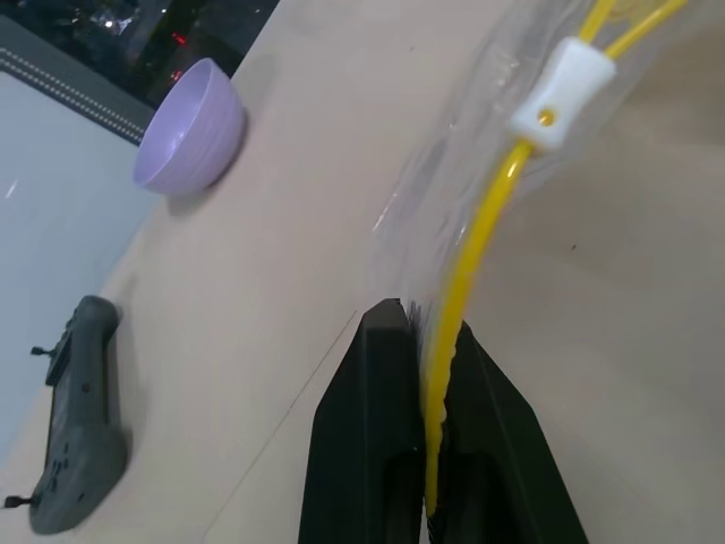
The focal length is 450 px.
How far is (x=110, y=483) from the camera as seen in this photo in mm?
314

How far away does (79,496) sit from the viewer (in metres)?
0.302

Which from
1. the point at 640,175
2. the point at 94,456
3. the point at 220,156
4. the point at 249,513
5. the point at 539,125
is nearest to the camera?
the point at 539,125

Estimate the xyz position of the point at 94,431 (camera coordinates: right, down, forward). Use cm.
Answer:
(-19.0, 11.0, 31.6)

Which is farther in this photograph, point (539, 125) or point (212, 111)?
point (212, 111)

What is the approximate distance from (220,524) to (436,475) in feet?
0.685

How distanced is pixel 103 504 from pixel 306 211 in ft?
0.850

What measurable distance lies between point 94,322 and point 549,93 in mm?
453

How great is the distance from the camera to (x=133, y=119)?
649mm

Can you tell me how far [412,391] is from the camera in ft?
0.213

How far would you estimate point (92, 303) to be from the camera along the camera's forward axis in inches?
16.84

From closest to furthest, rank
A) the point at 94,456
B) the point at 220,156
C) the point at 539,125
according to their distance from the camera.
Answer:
the point at 539,125 → the point at 94,456 → the point at 220,156

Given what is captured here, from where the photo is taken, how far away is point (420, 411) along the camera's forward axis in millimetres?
63

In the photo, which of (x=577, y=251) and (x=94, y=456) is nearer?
(x=577, y=251)

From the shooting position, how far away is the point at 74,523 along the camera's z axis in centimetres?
32.0

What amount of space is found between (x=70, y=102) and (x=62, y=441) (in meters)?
0.497

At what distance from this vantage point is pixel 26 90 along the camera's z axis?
0.585 m

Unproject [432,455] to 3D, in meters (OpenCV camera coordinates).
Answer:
(0.010, 0.025, 0.062)

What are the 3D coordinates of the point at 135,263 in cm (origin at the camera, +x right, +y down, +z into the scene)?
(-24.8, -1.4, 48.9)

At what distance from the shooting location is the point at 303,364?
0.756 feet

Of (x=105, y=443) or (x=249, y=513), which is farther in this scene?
(x=105, y=443)

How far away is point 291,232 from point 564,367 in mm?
191

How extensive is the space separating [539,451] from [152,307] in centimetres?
40.7
